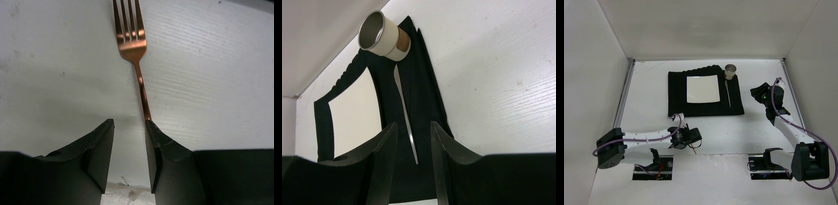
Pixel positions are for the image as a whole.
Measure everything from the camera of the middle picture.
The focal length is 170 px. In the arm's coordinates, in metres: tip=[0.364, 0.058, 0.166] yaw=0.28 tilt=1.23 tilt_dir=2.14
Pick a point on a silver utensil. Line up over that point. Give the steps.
Silver utensil: at (406, 116)
Spot straight below the gripper: (474, 133)
Offset right in the image ≈ -0.129 m
Offset up in the image ≈ 0.041 m
Image right, in the arm's axes = (cos(yaw), sin(yaw)) = (cos(0.28), sin(0.28)) = (0.961, 0.276)
Image up, in the arm's axes = (-sin(yaw), cos(yaw)) = (-0.276, 0.961)
Move = offset right × image right + offset up × image up = -0.129 × (0.961, 0.276) + 0.041 × (-0.276, 0.961) = (-0.135, 0.004) m
Target = tip + move = (0.364, 0.058) + (-0.135, 0.004) = (0.229, 0.062) m
Distance to move = √((-0.135)² + 0.004²) = 0.135 m
Lined up before the move (within 0.02 m)? 0.135 ≥ 0.02, so no
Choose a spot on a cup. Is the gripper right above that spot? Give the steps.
Cup: at (381, 36)
Spot straight below the gripper: (474, 133)
Offset right in the image ≈ -0.110 m
Offset up in the image ≈ 0.167 m
Image right, in the arm's axes = (cos(yaw), sin(yaw)) = (cos(0.28), sin(0.28)) = (0.961, 0.276)
Image up, in the arm's axes = (-sin(yaw), cos(yaw)) = (-0.276, 0.961)
Move = offset right × image right + offset up × image up = -0.110 × (0.961, 0.276) + 0.167 × (-0.276, 0.961) = (-0.152, 0.130) m
Target = tip + move = (0.364, 0.058) + (-0.152, 0.130) = (0.212, 0.188) m
Distance to move = √((-0.152)² + 0.130²) = 0.200 m
Lined up (within 0.02 m)? 0.200 ≥ 0.02, so no
